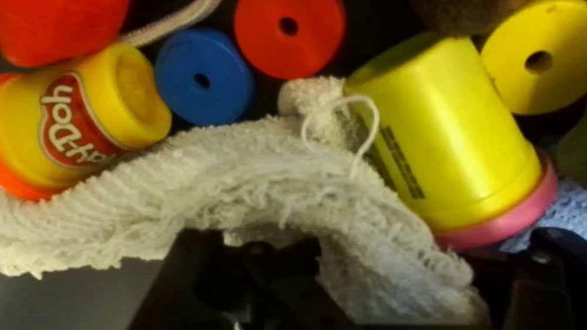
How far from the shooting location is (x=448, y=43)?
12.5 centimetres

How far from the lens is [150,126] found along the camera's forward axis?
161 millimetres

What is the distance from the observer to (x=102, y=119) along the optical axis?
15.0 cm

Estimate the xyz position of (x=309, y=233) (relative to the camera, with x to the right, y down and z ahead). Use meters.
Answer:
(0.005, 0.022, 0.136)

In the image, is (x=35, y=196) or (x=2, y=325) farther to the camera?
(x=2, y=325)

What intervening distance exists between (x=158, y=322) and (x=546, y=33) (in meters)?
0.130

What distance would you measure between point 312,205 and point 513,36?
78 millimetres

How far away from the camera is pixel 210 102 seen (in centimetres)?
16.2

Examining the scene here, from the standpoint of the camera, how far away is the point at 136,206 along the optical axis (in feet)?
0.481

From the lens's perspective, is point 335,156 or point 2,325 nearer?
point 335,156

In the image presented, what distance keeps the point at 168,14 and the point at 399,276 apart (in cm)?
11.9

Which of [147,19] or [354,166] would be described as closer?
[354,166]

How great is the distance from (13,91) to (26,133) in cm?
1.6

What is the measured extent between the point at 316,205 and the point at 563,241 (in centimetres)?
7.1

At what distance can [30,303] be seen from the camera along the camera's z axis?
0.891 feet

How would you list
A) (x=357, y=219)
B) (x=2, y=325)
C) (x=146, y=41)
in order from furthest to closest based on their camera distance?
(x=2, y=325) → (x=146, y=41) → (x=357, y=219)

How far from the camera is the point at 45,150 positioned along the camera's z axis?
0.505 ft

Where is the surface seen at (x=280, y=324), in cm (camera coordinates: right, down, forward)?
(-0.3, 3.5, 9.5)

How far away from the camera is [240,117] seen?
0.172 m

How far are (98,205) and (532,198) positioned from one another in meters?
0.140

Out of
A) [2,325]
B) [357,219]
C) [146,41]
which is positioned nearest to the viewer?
[357,219]

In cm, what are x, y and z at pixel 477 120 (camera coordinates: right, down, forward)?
(5.4, -1.3, 12.8)

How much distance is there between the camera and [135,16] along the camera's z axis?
161mm
